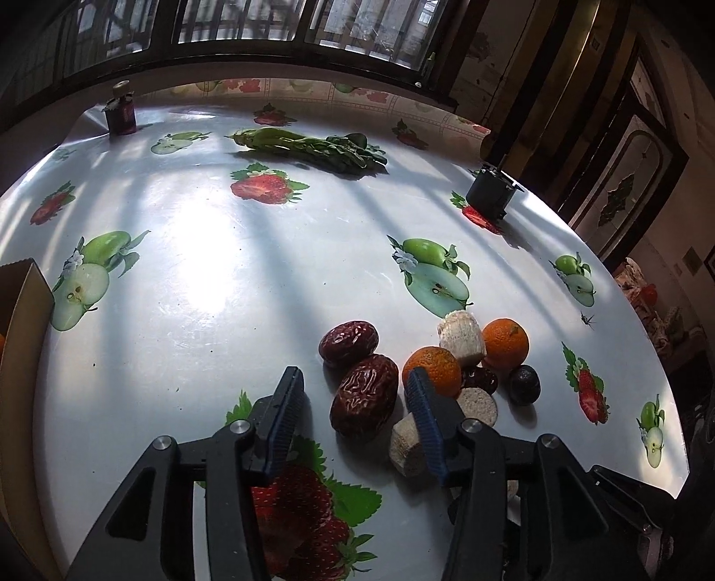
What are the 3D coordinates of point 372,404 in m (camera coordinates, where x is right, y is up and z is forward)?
(0.006, -0.042, 0.107)

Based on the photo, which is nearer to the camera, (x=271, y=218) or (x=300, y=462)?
(x=300, y=462)

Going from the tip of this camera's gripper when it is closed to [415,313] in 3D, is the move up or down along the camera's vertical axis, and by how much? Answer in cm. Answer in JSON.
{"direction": "up", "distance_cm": 2.7}

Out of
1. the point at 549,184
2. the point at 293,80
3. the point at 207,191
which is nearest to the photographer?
the point at 207,191

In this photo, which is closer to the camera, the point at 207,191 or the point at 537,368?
the point at 537,368

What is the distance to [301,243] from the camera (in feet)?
0.628

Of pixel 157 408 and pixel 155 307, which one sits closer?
pixel 157 408

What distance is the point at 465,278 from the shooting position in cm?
22.2

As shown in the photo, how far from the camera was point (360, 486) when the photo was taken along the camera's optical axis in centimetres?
10.3

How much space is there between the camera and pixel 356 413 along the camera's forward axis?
10.4 cm

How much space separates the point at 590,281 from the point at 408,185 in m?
0.302

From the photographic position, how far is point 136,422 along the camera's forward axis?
0.286ft

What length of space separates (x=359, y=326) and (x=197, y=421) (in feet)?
0.302

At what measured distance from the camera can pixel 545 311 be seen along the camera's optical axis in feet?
0.762

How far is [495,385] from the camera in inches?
5.61

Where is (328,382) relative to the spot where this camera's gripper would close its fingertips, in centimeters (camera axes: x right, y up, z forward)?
(-1.4, -0.6, 0.2)

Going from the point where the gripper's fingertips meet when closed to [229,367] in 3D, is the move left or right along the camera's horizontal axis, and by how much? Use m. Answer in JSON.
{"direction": "left", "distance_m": 0.062}

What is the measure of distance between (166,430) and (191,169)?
0.830ft

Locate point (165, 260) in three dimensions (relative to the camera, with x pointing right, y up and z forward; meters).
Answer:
(-0.126, 0.027, 0.148)

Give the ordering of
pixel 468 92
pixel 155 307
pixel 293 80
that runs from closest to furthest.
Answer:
pixel 155 307, pixel 293 80, pixel 468 92

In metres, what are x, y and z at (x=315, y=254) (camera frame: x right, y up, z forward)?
(-0.029, 0.033, 0.188)

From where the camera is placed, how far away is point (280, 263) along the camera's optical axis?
0.570 feet

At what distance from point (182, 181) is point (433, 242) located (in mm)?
249

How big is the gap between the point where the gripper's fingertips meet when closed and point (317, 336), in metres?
0.031

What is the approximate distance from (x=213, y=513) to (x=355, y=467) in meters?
0.078

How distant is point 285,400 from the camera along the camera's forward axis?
0.095 meters

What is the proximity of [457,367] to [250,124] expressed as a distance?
0.442 m
